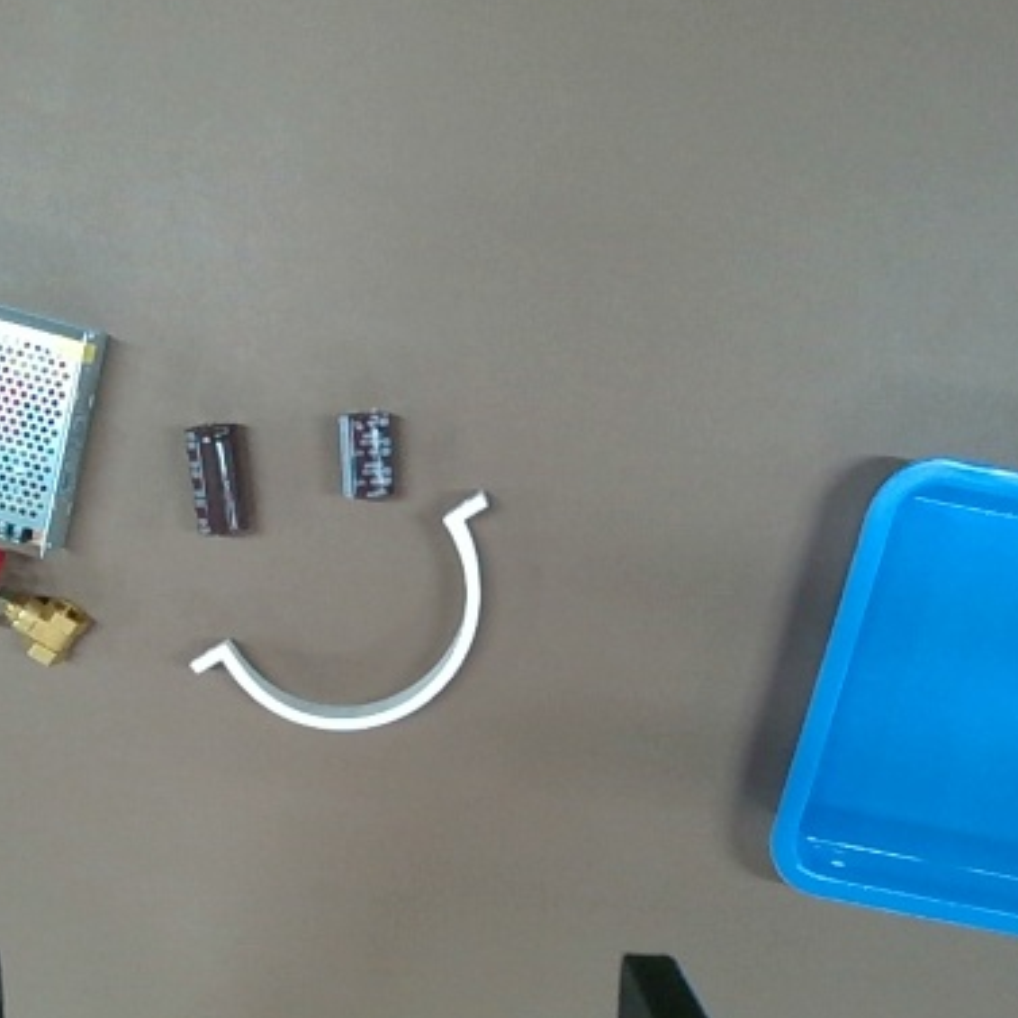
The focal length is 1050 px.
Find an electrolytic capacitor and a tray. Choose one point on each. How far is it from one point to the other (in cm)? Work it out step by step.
Electrolytic capacitor: at (214, 444), depth ≈ 58.8 cm
Tray: at (1011, 760), depth ≈ 62.7 cm
Offset across the image ≈ 50.8 cm
Depth offset = 62.7 - 58.8 = 3.9 cm
Total distance = √(offset across the image² + depth offset²) = √(50.8² + 3.9²) = 50.9 cm
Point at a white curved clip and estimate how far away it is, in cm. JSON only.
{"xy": [298, 711], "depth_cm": 62.3}
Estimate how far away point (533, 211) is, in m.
0.575
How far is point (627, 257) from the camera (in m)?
0.577
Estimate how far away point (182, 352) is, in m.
0.602
